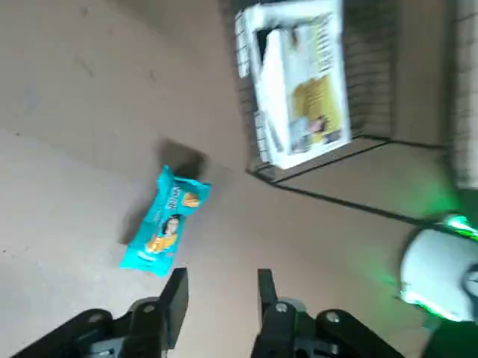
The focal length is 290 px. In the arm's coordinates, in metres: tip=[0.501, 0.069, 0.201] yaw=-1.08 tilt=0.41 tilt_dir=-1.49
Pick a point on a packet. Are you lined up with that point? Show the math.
Packet: at (165, 223)
Where the gripper would land: (177, 199)
Gap right in the picture ~ -0.013 m
Gap up in the picture ~ -0.025 m
Picture right, in the arm's axes = (cos(yaw), sin(yaw)) = (cos(-1.08), sin(-1.08)) = (0.471, -0.882)
Picture up, in the arm's axes = (-sin(yaw), cos(yaw)) = (0.882, 0.471)
Move = gap right * picture right + gap up * picture up = -0.013 * (0.471, -0.882) + (-0.025) * (0.882, 0.471) = (-0.028, 0.000) m
New position = tip + move = (0.501, 0.069) + (-0.028, 0.000) = (0.473, 0.069) m
Length of the move = sqrt((-0.028)**2 + 0.000**2) = 0.028 m
Lined up (within 0.02 m)? 0.028 >= 0.02, so no
